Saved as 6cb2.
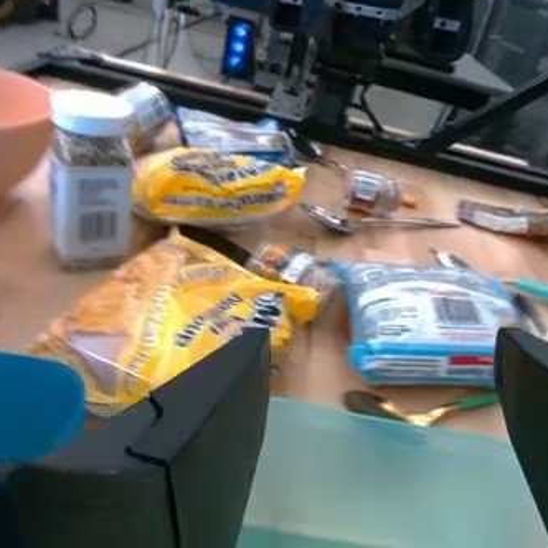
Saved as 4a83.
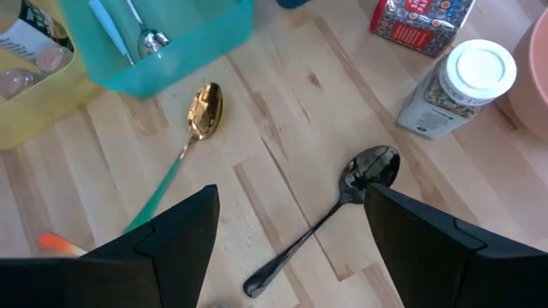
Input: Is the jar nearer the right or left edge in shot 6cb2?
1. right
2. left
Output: 2.
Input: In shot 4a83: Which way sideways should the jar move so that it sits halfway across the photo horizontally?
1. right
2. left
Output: 2.
